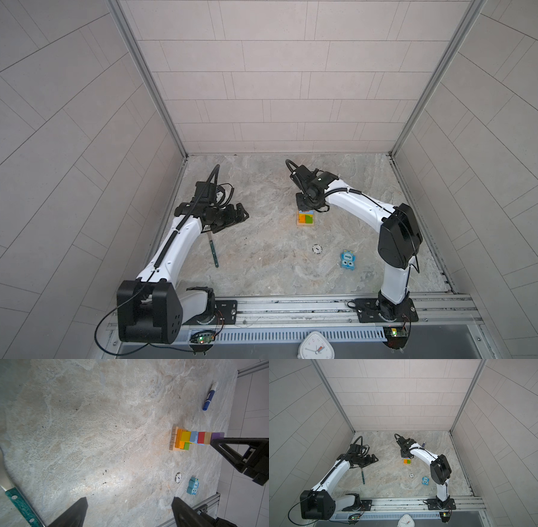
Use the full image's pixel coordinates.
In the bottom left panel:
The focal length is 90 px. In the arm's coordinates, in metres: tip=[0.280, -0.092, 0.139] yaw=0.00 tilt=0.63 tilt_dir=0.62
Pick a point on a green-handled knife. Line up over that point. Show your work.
Green-handled knife: pixel (21, 505)
Going straight down, the gripper lands at: (97, 467)
Gap right in the picture ~ -0.118 m
Gap up in the picture ~ -0.036 m
Picture right, in the arm's axes = (cos(yaw), sin(yaw)) = (cos(0.00), sin(0.00)) = (1.000, 0.000)
Picture up, in the arm's axes = (-sin(yaw), cos(yaw)) = (0.000, 1.000)
Move = gap right * picture right + gap up * picture up = -0.118 * (1.000, 0.000) + (-0.036) * (0.000, 1.000) = (-0.118, -0.036) m
Goal = tip + move = (0.280, -0.092) + (-0.118, -0.036) = (0.162, -0.128) m
Length of the move = sqrt((-0.118)**2 + (-0.036)**2) = 0.123 m
Lined up before the move (within 0.02 m)? 0.123 >= 0.02, so no
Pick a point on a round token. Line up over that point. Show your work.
Round token: pixel (178, 477)
Going straight down, the gripper lands at: (97, 467)
Gap right in the picture ~ 0.301 m
Gap up in the picture ~ -0.088 m
Picture right, in the arm's axes = (cos(yaw), sin(yaw)) = (cos(0.00), sin(0.00)) = (1.000, 0.000)
Picture up, in the arm's axes = (-sin(yaw), cos(yaw)) = (0.000, 1.000)
Move = gap right * picture right + gap up * picture up = 0.301 * (1.000, 0.000) + (-0.088) * (0.000, 1.000) = (0.301, -0.088) m
Goal = tip + move = (0.280, -0.092) + (0.301, -0.088) = (0.581, -0.180) m
Length of the move = sqrt(0.301**2 + (-0.088)**2) = 0.314 m
Lined up before the move (within 0.02 m)? 0.314 >= 0.02, so no
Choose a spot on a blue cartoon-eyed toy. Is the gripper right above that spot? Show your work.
Blue cartoon-eyed toy: pixel (192, 487)
Going straight down, the gripper lands at: (97, 467)
Gap right in the picture ~ 0.391 m
Gap up in the picture ~ -0.145 m
Picture right, in the arm's axes = (cos(yaw), sin(yaw)) = (cos(0.00), sin(0.00)) = (1.000, 0.000)
Picture up, in the arm's axes = (-sin(yaw), cos(yaw)) = (0.000, 1.000)
Move = gap right * picture right + gap up * picture up = 0.391 * (1.000, 0.000) + (-0.145) * (0.000, 1.000) = (0.391, -0.145) m
Goal = tip + move = (0.280, -0.092) + (0.391, -0.145) = (0.671, -0.237) m
Length of the move = sqrt(0.391**2 + (-0.145)**2) = 0.417 m
Lined up (within 0.02 m)? 0.417 >= 0.02, so no
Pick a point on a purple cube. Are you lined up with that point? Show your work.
Purple cube: pixel (217, 435)
Going straight down, the gripper lands at: (97, 467)
Gap right in the picture ~ 0.266 m
Gap up in the picture ~ 0.065 m
Picture right, in the arm's axes = (cos(yaw), sin(yaw)) = (cos(0.00), sin(0.00)) = (1.000, 0.000)
Picture up, in the arm's axes = (-sin(yaw), cos(yaw)) = (0.000, 1.000)
Move = gap right * picture right + gap up * picture up = 0.266 * (1.000, 0.000) + 0.065 * (0.000, 1.000) = (0.266, 0.065) m
Goal = tip + move = (0.280, -0.092) + (0.266, 0.065) = (0.546, -0.027) m
Length of the move = sqrt(0.266**2 + 0.065**2) = 0.274 m
Lined up (within 0.02 m)? 0.274 >= 0.02, so no
